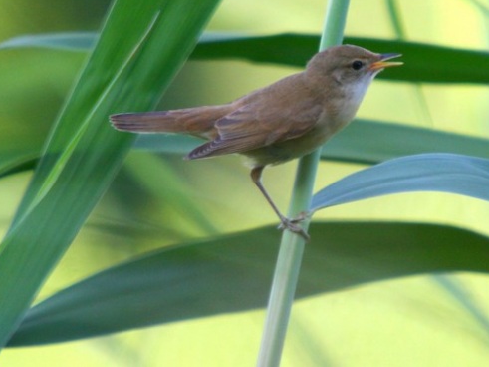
**Work out how far the small brown bird is from the camera's viewpoint.
A) 56.5 cm
B) 33.6 cm**
A) 56.5 cm

**Which one is more distant from the lens: point [327, 86] or point [245, 288]?
A) point [245, 288]
B) point [327, 86]**
B) point [327, 86]

**What's the camera's distance to point [357, 135]?
A) 85.4 cm
B) 135.4 cm
C) 53.9 cm
D) 34.0 cm**
C) 53.9 cm

**Depth of point [487, 64] from the viewer?
A) 11.5 cm
B) 50.8 cm
C) 24.2 cm
D) 106.7 cm**
B) 50.8 cm

